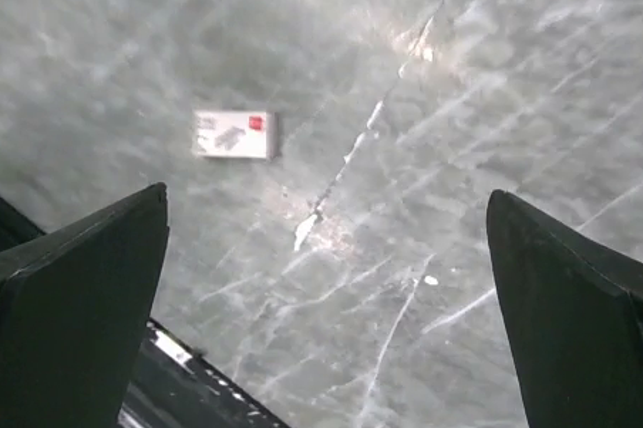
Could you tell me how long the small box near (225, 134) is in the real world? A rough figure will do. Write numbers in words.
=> fifty-five millimetres
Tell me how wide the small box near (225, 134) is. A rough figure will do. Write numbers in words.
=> thirty-one millimetres
